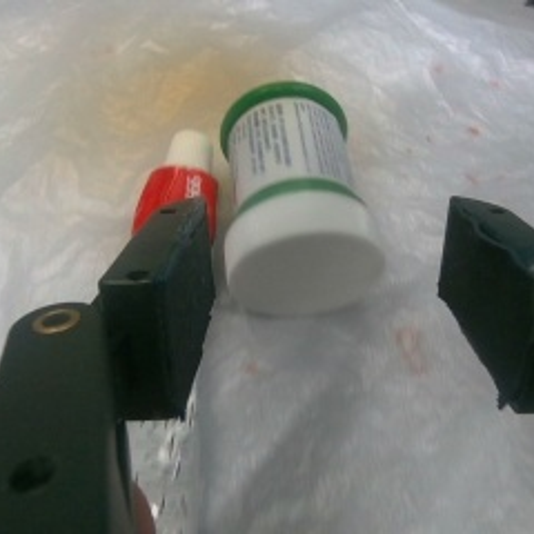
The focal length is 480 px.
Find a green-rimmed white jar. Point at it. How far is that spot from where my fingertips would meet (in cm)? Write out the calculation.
Where the fingertips would meet: pixel (324, 246), depth ≈ 10.8 cm
Green-rimmed white jar: pixel (299, 205), depth ≈ 11.1 cm
Ahead = object depth - fingertip depth = 11.1 - 10.8 = 0.3 cm
Right of the fingertips ≈ -0.6 cm
Down from the fingertips ≈ -1.0 cm
Straight-line distance = √(ahead² + right² + down²) = √(0.3² + (-0.6)² + (-1.0)²) = 1.2 cm
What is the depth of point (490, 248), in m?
0.091
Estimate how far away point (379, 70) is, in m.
0.203
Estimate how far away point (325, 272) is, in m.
0.123
